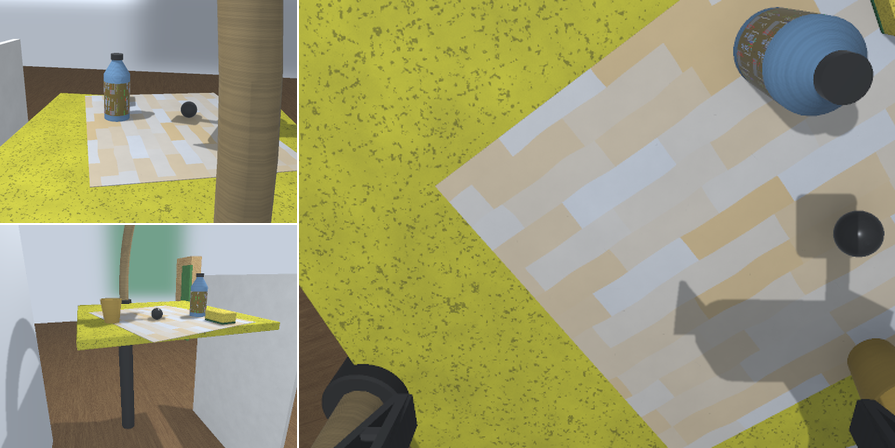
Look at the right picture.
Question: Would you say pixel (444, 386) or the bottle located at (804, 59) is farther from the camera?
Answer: pixel (444, 386)

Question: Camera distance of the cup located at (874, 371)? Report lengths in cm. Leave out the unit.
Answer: 54.5

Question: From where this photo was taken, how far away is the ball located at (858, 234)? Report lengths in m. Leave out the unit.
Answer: 0.502

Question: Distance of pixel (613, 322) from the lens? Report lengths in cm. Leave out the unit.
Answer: 58.8

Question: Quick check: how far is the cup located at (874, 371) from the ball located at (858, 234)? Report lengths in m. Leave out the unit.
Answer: 0.144

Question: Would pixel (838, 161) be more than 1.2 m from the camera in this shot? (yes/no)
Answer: No.

